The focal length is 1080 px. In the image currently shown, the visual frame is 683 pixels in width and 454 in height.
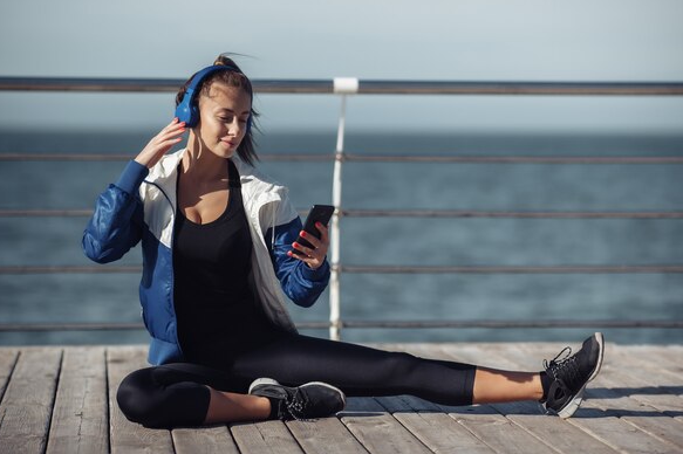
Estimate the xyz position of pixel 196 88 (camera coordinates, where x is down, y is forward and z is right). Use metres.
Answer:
(-0.45, 3.50, -0.47)

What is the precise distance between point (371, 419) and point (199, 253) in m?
0.79

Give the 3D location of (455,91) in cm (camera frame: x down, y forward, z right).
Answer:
(-58, 464, 49)

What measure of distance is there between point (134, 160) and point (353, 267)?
1.48 m

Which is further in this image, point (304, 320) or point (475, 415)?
point (304, 320)

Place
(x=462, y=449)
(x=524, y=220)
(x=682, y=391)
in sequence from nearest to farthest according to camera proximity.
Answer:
(x=462, y=449), (x=682, y=391), (x=524, y=220)

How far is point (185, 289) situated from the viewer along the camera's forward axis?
138 inches

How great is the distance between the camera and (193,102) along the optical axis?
3.50 m

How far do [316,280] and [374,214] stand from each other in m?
1.13

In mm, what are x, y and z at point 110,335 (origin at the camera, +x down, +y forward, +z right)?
(2506, 25011, -5338)

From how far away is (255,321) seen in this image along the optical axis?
3634mm

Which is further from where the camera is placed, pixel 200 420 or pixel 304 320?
pixel 304 320

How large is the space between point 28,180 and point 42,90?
190ft

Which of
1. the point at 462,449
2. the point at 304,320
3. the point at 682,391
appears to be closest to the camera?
the point at 462,449

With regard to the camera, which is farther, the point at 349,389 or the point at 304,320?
the point at 304,320

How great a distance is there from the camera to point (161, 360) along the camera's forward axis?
354 centimetres

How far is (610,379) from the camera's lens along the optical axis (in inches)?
168

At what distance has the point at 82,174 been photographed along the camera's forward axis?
6686 cm

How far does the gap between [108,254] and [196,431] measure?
621 mm

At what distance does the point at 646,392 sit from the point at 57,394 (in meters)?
2.16

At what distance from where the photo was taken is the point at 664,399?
3930mm

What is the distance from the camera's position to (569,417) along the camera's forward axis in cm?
365

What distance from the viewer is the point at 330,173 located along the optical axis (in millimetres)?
67917
